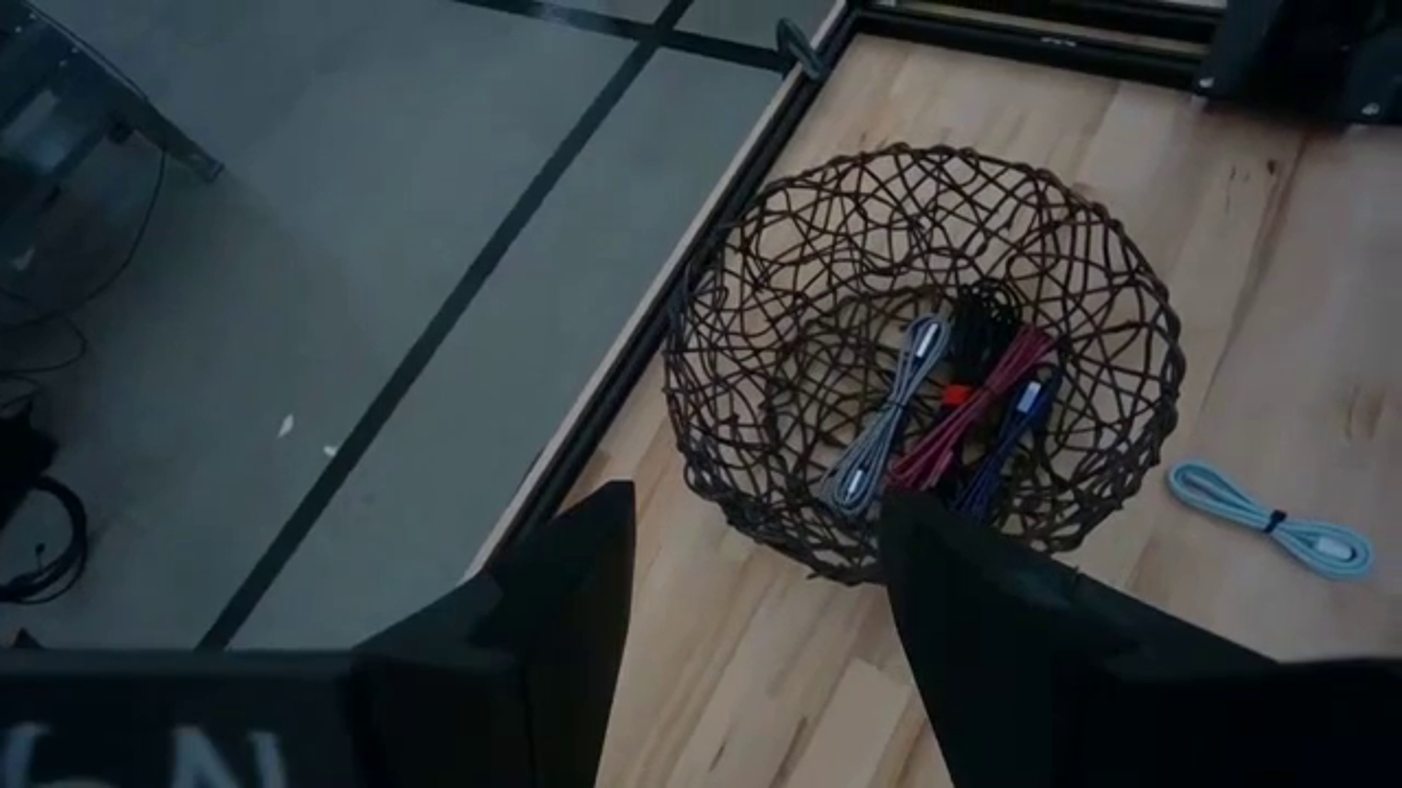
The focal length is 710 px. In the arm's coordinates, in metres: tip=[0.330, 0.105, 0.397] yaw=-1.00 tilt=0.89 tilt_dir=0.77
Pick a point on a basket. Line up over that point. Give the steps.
Basket: pixel (921, 360)
Where the gripper would land: (871, 733)
Offset right in the picture ≈ 0.064 m
Offset up in the picture ≈ 0.244 m
Picture right, in the arm's axes = (cos(yaw), sin(yaw)) = (cos(-1.00), sin(-1.00)) = (0.540, -0.841)
Picture up, in the arm's axes = (-sin(yaw), cos(yaw)) = (0.841, 0.540)
Move = offset right · picture right + offset up · picture up = 0.064 · (0.540, -0.841) + 0.244 · (0.841, 0.540) = (0.240, 0.078) m
Goal = tip + move = (0.330, 0.105) + (0.240, 0.078) = (0.570, 0.183) m
Distance to move = √(0.240² + 0.078²) = 0.252 m
Lined up already (within 0.02 m)? 0.252 ≥ 0.02, so no
